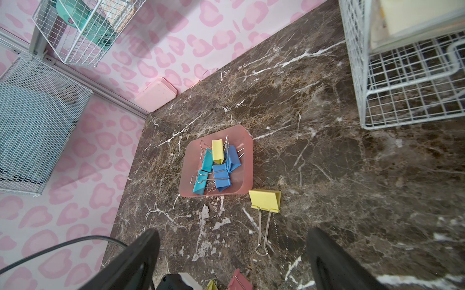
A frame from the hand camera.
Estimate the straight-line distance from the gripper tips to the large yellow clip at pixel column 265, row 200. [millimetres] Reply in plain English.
About 192 millimetres.
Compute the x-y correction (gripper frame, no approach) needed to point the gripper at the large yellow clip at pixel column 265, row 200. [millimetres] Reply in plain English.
You'd move 57 millimetres to the right and 112 millimetres down.
